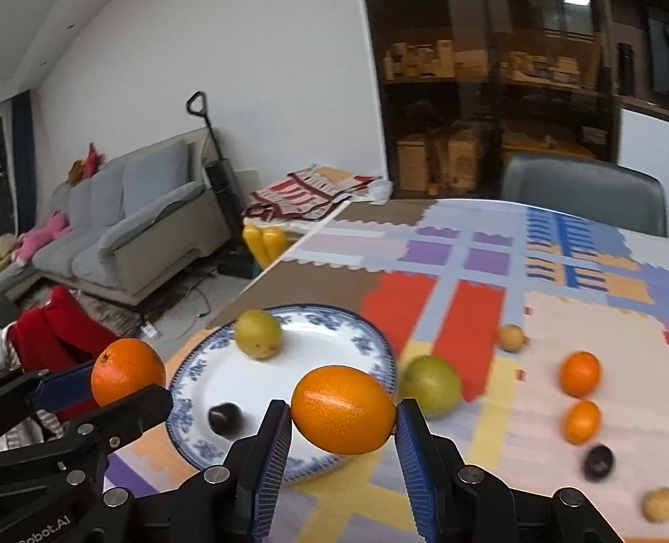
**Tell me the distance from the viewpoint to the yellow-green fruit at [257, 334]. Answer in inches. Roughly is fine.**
12 in

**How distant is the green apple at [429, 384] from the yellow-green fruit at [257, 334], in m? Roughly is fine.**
0.16 m

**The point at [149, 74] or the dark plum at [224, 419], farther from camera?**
the point at [149, 74]

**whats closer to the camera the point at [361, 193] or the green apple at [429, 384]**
the green apple at [429, 384]

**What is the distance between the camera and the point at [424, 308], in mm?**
372 mm

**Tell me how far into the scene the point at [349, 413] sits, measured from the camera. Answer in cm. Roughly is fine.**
10 cm

